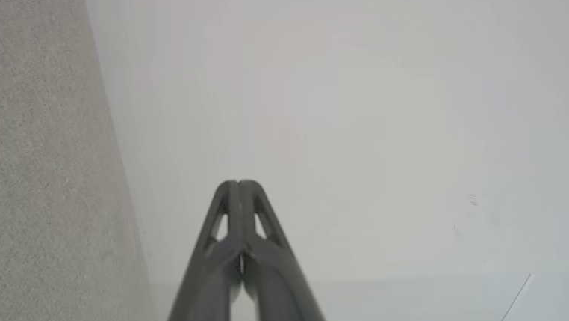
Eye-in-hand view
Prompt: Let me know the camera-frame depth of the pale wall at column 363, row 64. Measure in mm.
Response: Looks like 579 mm.

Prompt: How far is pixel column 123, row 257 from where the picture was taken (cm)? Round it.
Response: Roughly 42 cm.

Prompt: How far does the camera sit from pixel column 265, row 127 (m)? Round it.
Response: 0.64 m, roughly.

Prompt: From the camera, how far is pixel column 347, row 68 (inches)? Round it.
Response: 23 in or so.

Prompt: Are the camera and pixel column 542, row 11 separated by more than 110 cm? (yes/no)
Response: no

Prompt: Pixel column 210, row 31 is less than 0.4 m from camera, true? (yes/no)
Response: no

